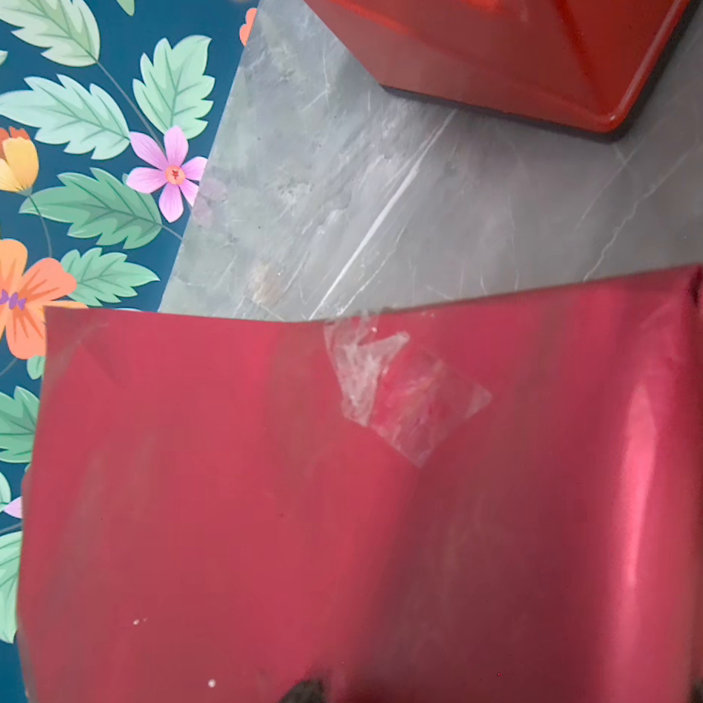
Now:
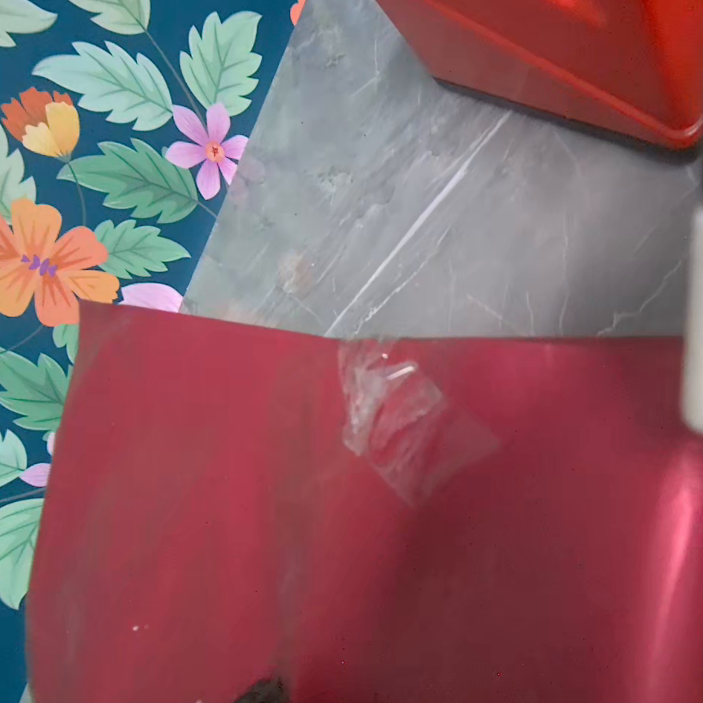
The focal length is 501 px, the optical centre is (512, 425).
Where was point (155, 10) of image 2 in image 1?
[104, 41]
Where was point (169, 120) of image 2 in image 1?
[127, 147]
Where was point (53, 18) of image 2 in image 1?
[3, 55]
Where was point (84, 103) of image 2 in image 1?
[41, 136]
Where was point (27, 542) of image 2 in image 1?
[16, 569]
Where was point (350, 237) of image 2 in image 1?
[313, 244]
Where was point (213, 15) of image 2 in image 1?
[163, 42]
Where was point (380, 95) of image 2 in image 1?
[332, 106]
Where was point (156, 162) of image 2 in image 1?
[117, 189]
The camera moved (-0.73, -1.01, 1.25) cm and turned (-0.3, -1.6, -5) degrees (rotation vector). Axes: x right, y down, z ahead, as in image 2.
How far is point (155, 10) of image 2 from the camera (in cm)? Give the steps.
Match in image 1: (104, 41)
Lens distortion: small, but non-square pixels can throw off triangulation
Depth by eye ≈ 33.8 cm
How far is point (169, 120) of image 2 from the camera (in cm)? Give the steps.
Match in image 1: (127, 147)
Lens distortion: small, but non-square pixels can throw off triangulation
Depth by eye ≈ 35.8 cm
